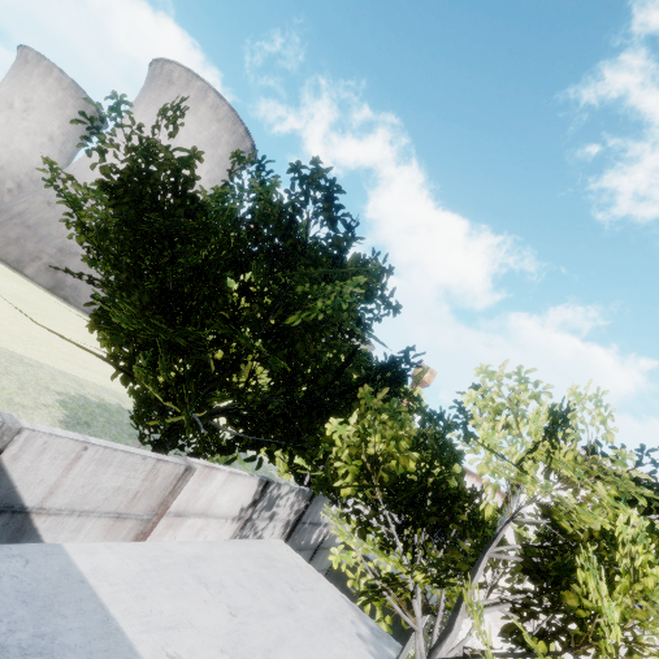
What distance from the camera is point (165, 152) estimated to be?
716 cm

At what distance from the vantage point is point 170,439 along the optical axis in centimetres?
984

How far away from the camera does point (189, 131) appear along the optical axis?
73493 millimetres

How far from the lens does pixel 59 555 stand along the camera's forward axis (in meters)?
2.88

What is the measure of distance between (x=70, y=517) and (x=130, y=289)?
204 inches

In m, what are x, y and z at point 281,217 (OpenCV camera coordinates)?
(-0.87, -1.94, 7.39)

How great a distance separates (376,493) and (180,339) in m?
4.43

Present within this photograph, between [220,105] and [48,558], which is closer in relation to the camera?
[48,558]

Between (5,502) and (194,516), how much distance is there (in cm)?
353

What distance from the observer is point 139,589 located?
122 inches

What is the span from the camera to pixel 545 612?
534 cm

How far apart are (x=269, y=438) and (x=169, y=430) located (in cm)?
257

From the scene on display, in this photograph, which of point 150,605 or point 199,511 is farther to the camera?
point 199,511

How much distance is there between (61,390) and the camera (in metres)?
19.3

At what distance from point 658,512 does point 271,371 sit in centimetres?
635

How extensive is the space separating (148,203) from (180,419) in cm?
435

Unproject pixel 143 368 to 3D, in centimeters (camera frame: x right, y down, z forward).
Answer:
(-385, 81, 835)

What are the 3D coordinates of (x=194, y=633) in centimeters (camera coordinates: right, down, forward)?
(-104, 233, 300)

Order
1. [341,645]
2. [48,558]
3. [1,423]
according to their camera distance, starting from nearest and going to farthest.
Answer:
1. [48,558]
2. [1,423]
3. [341,645]

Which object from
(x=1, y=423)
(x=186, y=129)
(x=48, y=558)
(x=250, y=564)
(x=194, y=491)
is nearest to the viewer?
(x=48, y=558)

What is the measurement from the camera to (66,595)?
2566mm

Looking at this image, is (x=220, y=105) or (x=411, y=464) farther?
(x=220, y=105)

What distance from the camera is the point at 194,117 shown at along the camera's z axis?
73628 mm
